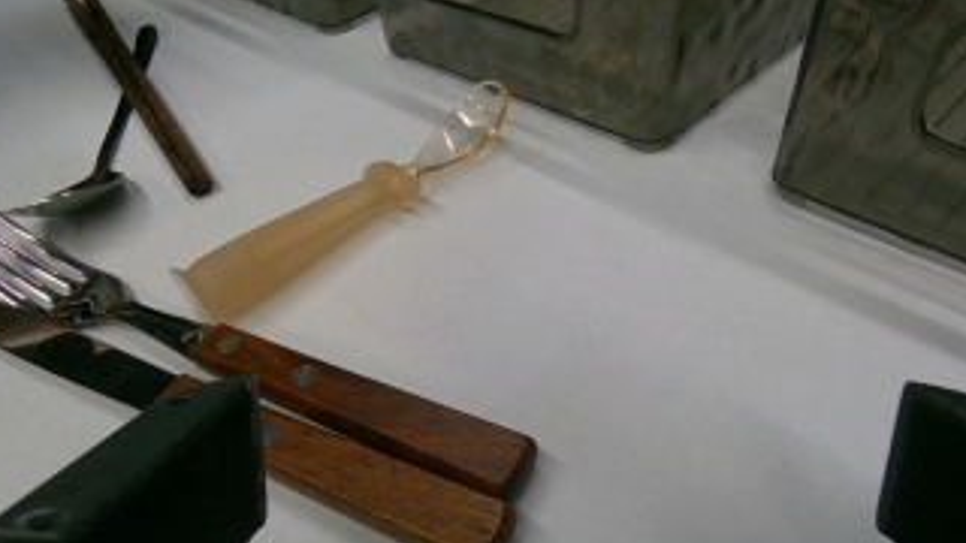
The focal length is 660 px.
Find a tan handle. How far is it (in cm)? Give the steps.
Position in the image: (427, 511)
Endpoints: (365, 522), (390, 460)
Span in the image = √((390 − 365)² + (522 − 460)²) = 67 px
Real span ≈ 1.4 cm
Depth = focal length × real span / span in the image = 660 × 1.4 / 67 = 13.8 cm
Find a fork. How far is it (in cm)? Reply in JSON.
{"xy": [475, 450], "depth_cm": 14.5}
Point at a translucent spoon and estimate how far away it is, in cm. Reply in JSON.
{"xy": [252, 266], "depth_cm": 19.2}
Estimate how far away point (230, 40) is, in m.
0.33
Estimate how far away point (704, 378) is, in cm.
16.2
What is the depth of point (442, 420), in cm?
15.0
